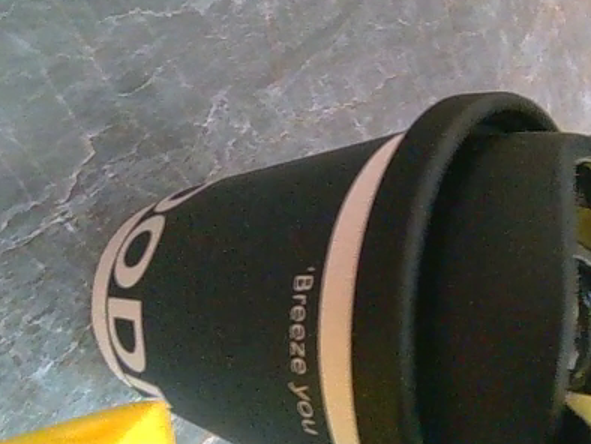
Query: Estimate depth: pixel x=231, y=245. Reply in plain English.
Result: Looks like 0.119 metres.
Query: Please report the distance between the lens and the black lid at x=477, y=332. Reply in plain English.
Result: 0.080 metres.
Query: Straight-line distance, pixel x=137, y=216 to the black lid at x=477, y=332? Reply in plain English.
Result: 0.114 metres
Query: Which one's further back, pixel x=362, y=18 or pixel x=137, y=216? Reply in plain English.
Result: That would be pixel x=362, y=18.
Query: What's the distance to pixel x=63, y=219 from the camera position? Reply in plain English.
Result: It's roughly 0.160 metres from the lens.
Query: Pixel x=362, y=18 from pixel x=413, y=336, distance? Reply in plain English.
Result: 0.203 metres
